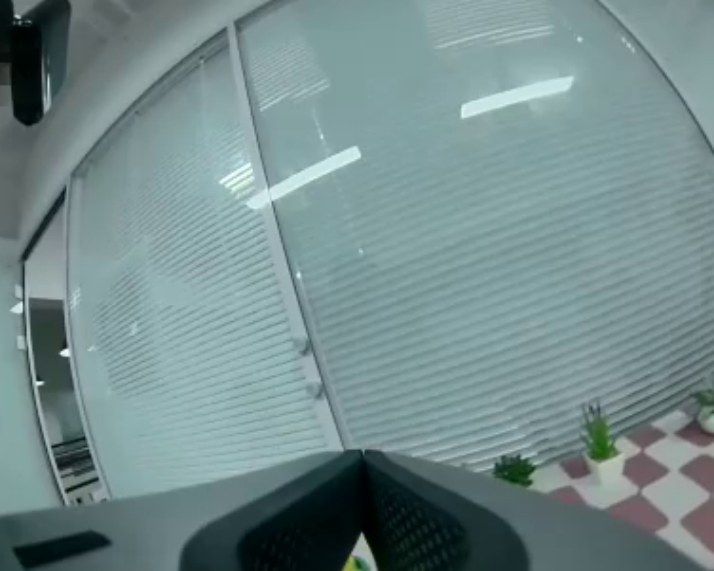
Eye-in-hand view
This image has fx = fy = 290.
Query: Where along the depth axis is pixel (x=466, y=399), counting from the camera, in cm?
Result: Roughly 50.4 centimetres.
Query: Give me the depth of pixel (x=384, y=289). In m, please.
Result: It's 0.581 metres away.
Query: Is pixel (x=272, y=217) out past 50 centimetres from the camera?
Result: Yes.
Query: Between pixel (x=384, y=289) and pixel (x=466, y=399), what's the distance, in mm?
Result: They're about 274 millimetres apart.
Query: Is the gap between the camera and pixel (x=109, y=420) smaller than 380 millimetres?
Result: No.
